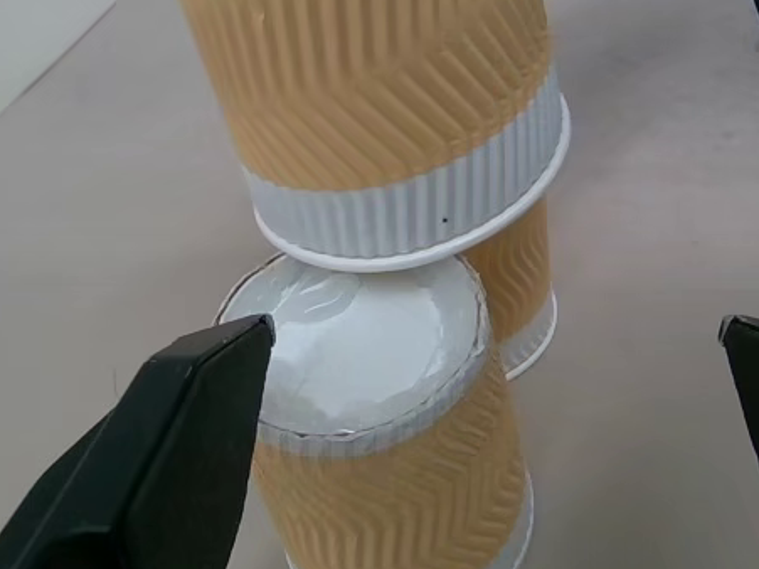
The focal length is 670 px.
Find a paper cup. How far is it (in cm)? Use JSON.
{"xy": [369, 26], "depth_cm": 9.7}
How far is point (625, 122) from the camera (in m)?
0.298
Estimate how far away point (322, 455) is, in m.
0.110
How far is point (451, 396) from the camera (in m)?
0.114
